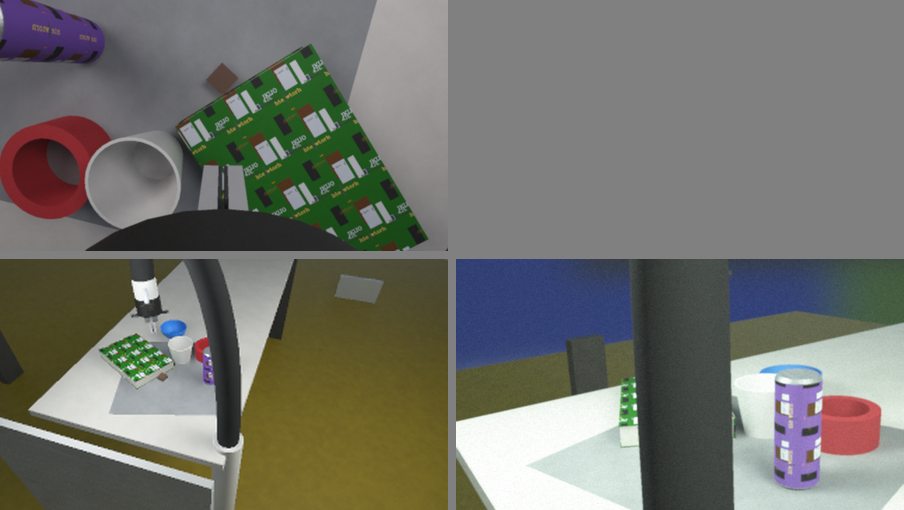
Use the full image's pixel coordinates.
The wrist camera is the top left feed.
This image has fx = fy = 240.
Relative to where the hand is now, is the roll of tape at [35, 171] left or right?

Left.

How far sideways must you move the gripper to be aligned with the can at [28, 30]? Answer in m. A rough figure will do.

Left: 0.14 m.

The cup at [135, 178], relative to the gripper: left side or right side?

Left.

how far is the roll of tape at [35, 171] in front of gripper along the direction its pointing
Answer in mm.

~146 mm.

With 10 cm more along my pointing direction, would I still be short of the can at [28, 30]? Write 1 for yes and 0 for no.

0

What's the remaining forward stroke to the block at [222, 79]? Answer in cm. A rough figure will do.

~16 cm.

